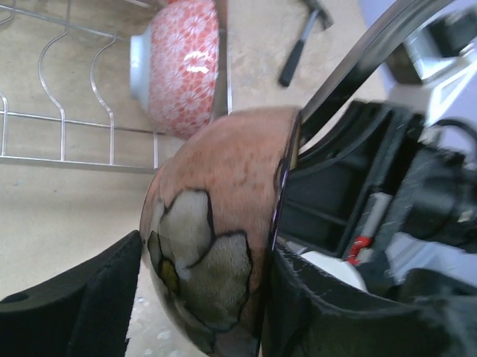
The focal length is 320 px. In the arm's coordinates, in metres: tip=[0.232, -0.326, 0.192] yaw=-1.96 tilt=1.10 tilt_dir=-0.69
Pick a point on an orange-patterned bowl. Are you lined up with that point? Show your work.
Orange-patterned bowl: pixel (174, 50)
Spot straight below the gripper: (201, 235)
Offset right in the image ≈ 0.003 m
Offset up in the image ≈ 0.121 m
Image right, in the arm's axes = (cos(yaw), sin(yaw)) = (cos(-1.96), sin(-1.96)) = (-0.379, -0.925)
Image up, in the arm's axes = (-sin(yaw), cos(yaw)) = (0.925, -0.379)
Move = offset right × image right + offset up × image up = 0.003 × (-0.379, -0.925) + 0.121 × (0.925, -0.379) = (0.111, -0.049) m
Target = tip + move = (0.232, -0.326) + (0.111, -0.049) = (0.343, -0.375) m
Length of the move = √(0.111² + (-0.049)²) = 0.121 m
Lined up (within 0.02 m)? 0.121 ≥ 0.02, so no
